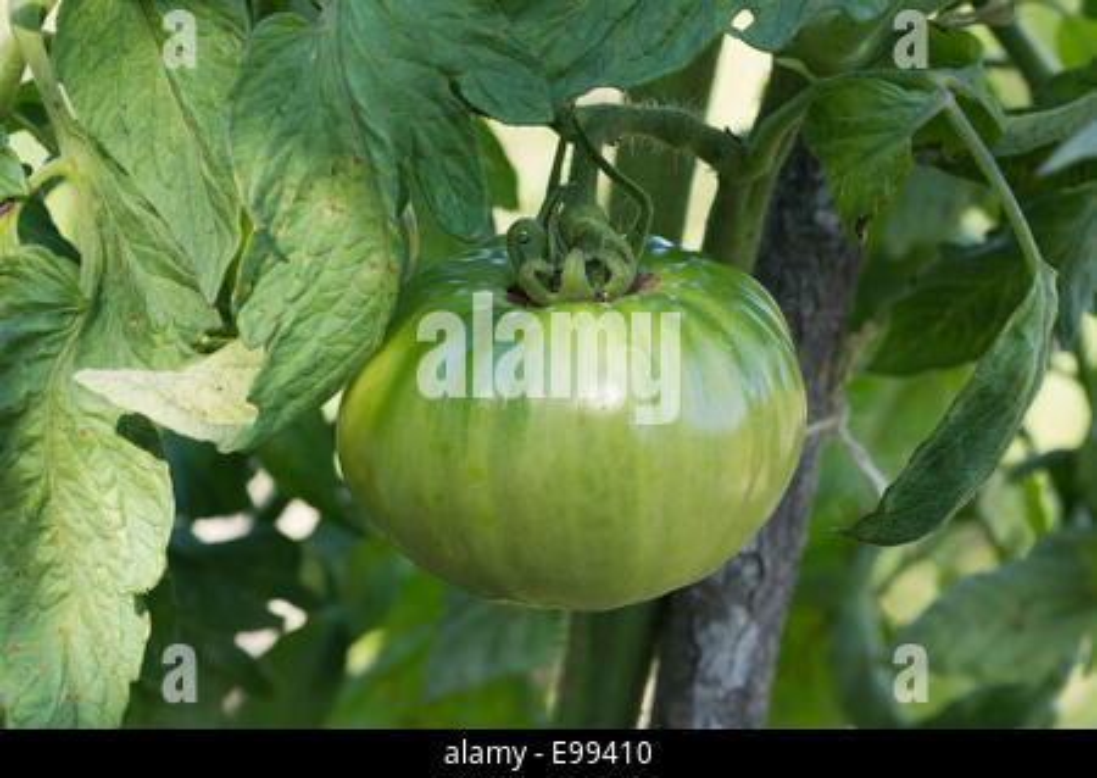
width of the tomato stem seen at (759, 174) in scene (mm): 12
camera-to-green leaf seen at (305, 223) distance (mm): 397
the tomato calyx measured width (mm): 26
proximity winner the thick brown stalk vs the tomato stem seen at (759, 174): tomato stem
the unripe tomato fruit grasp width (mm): 87
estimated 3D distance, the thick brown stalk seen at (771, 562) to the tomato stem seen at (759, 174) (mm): 136
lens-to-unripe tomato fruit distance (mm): 406
